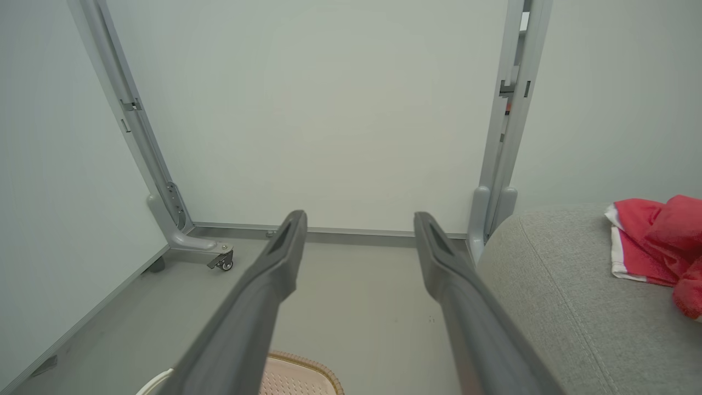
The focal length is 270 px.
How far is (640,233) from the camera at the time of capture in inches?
11.07

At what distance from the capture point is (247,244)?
90.3 cm

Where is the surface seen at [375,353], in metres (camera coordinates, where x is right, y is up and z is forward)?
(0.050, -0.325, 0.554)

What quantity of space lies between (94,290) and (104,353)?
0.472 ft

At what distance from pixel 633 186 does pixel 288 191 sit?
34.51 inches

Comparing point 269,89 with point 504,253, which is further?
point 269,89

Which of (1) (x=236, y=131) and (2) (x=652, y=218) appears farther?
(1) (x=236, y=131)

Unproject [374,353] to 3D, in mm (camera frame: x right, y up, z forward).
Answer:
(49, -325, 554)

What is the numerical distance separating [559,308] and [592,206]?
211 millimetres

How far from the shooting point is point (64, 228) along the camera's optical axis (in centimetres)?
53.6

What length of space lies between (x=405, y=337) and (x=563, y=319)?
14.84 inches

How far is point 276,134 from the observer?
27.98 inches

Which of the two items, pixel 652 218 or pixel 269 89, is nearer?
pixel 652 218

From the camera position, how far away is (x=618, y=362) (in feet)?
0.694

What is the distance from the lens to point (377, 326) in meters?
0.609

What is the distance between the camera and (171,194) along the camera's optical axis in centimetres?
84.8

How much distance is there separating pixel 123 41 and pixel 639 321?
1.060 metres

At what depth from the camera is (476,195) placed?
2.272 feet

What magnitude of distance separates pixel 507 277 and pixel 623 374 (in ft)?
0.542

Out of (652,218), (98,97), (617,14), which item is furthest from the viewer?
(98,97)

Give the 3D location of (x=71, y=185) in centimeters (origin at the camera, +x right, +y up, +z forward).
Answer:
(-59.8, 2.6, 54.5)

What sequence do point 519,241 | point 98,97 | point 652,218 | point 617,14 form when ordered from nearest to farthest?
point 652,218, point 519,241, point 617,14, point 98,97

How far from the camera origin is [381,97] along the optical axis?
0.627 metres
